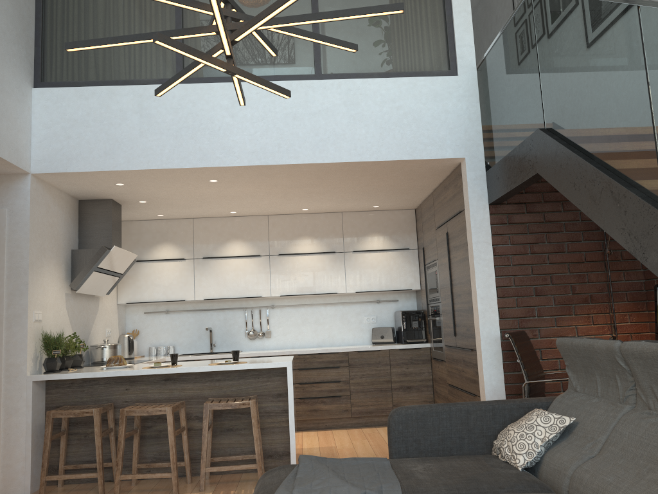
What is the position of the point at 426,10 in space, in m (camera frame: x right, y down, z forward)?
(0.83, -2.01, 4.84)

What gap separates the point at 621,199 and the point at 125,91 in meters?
3.70

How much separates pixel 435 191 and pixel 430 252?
0.71 meters

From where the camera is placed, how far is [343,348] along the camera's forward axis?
616cm

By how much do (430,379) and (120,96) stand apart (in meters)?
4.15

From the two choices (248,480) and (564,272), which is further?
(564,272)

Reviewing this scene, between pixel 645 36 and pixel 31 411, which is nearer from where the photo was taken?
pixel 645 36

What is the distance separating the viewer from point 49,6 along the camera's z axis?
470 cm

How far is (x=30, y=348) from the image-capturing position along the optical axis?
433cm

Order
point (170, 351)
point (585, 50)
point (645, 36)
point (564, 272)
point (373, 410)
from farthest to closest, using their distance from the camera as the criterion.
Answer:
point (170, 351), point (373, 410), point (564, 272), point (585, 50), point (645, 36)

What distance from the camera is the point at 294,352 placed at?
6134 mm

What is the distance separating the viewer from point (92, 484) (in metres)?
4.33

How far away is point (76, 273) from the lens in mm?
5157

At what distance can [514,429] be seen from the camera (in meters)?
2.84

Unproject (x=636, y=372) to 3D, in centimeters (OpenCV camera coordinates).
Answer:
(131, 53, 242)

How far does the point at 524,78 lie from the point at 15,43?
3.74 meters

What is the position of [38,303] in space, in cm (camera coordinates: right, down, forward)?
(-229, 45, 449)

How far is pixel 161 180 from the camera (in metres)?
4.86

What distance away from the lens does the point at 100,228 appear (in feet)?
17.7

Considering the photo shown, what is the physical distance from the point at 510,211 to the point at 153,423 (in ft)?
10.8

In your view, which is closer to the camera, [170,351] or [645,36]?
[645,36]

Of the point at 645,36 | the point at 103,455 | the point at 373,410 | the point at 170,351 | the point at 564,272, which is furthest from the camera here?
the point at 170,351

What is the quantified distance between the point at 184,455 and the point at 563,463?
278cm
